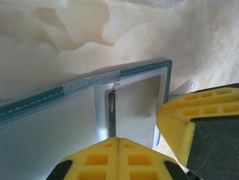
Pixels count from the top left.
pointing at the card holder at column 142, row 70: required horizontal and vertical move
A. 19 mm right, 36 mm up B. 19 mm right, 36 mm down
A
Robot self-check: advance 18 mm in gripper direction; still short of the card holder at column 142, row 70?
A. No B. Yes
B
